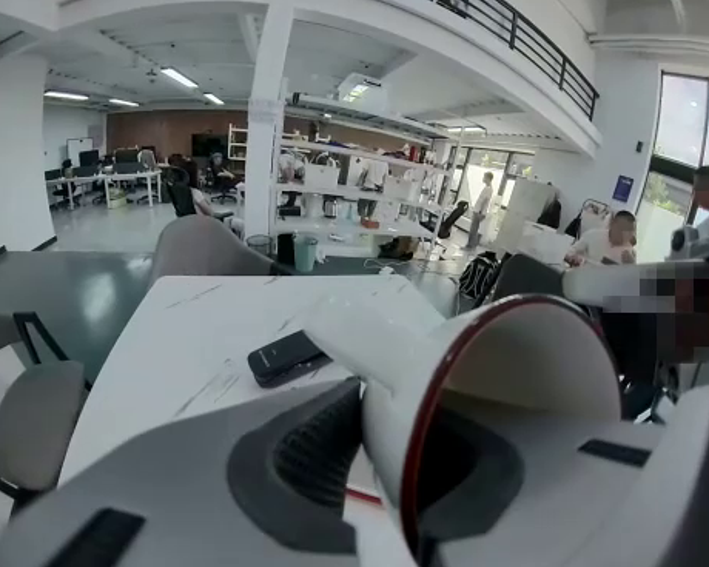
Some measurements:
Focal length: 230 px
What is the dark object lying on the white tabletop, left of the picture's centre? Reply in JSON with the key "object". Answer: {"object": "black phone-like handheld device"}
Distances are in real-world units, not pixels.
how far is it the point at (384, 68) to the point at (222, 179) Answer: Approximately 4.20 m.
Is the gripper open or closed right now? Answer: Partly closed, around an object
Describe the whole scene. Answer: A wrist or gripper camera looks across a white marbled table in a large, bright open-plan workspace with grey chairs around it. Behind the table are white shelves full of equipment, desks at the far left, and several people standing or sitting around the room. A railing runs along an upper level at the top right.
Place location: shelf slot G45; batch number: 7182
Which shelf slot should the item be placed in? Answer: The item should go in shelf slot G45.
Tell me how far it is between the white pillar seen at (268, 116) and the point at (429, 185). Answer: Approximately 1.87 m.
